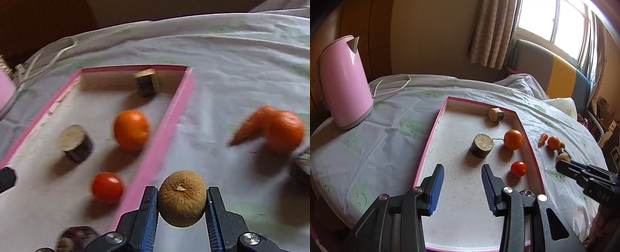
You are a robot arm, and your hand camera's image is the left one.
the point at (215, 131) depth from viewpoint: 23.1 cm
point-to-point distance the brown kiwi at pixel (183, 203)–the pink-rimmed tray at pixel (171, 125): 13.5 cm
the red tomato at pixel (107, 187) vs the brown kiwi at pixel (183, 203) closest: The brown kiwi
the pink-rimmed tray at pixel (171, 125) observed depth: 23.5 cm
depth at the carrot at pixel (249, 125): 20.9 cm
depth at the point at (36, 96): 42.2 cm
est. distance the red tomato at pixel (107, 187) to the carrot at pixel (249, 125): 14.1 cm
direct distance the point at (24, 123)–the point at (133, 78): 21.0 cm
